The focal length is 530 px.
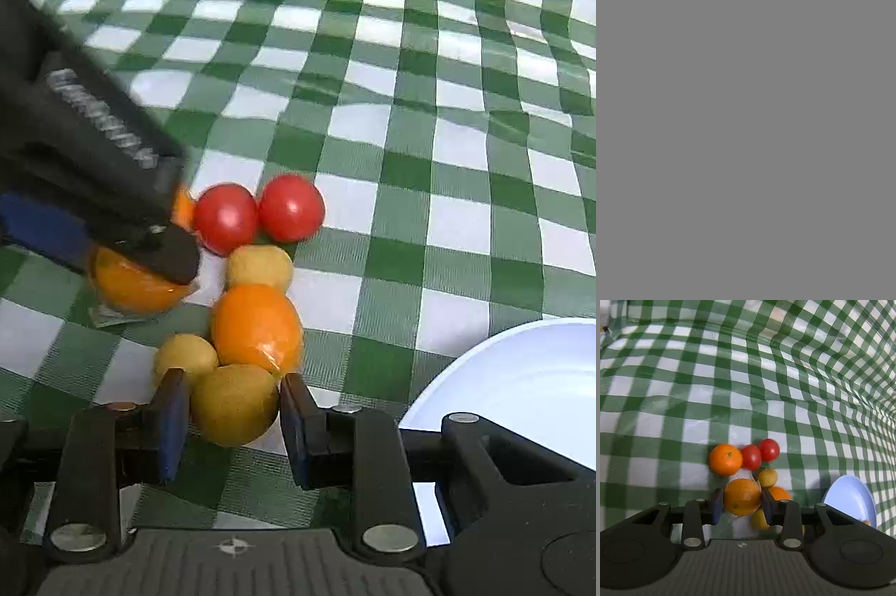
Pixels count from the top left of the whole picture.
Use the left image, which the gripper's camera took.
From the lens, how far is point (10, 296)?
0.219 m

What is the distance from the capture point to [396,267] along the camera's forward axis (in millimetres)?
249

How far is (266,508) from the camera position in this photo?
183mm

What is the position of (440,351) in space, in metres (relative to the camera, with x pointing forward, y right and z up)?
(0.226, 0.063, -0.024)

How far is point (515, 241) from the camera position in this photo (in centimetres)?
25.8

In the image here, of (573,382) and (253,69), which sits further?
(253,69)

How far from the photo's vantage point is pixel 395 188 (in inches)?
10.75

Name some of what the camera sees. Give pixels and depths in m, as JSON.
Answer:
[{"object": "yellow-green fruit", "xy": [235, 403], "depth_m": 0.138}]

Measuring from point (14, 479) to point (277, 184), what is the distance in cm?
19.5

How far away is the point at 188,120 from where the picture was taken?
11.35 inches

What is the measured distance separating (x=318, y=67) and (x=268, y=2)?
100 millimetres

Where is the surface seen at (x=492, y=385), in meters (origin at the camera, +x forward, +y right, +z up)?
(0.200, 0.078, -0.035)

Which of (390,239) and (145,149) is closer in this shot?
(145,149)

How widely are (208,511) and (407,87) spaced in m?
0.281

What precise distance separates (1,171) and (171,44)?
27.4cm

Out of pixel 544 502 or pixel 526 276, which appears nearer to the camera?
pixel 544 502

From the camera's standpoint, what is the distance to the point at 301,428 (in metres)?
0.108

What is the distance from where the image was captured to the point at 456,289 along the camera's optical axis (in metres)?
0.242
